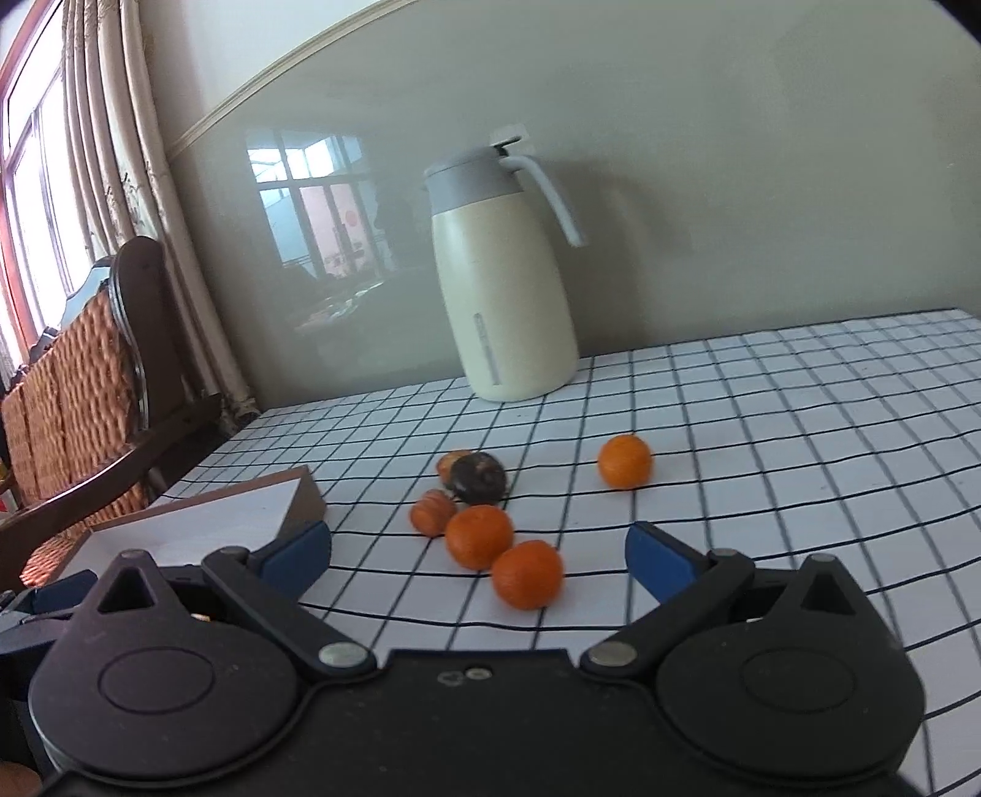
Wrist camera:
(1) If this were one lens of a stereo pair, which would show the smaller disparity between left and right images: the orange at x=526, y=574 or the cream thermos jug?
Solution: the cream thermos jug
(2) A robot reported the cream thermos jug as the more distant object compared with the orange at x=526, y=574. Was that report accurate?
Solution: yes
